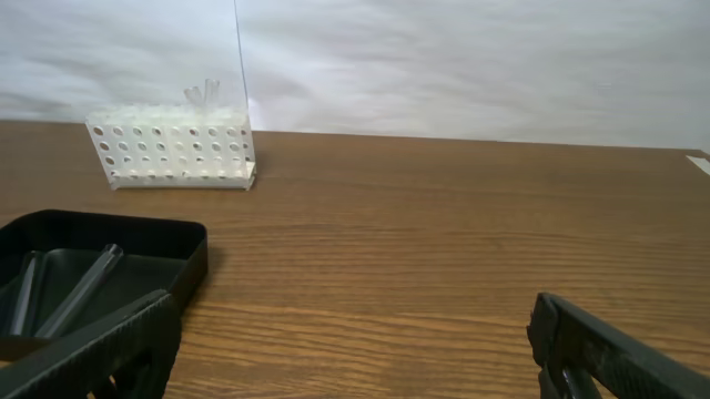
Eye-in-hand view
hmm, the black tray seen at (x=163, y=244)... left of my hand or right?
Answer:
Left.
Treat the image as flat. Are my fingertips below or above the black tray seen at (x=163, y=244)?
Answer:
Below.
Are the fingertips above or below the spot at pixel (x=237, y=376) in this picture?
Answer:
Above.
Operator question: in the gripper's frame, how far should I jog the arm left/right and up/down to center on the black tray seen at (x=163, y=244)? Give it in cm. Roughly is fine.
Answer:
19 cm to the left, 13 cm down.
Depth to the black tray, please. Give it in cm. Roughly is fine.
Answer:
35 cm.
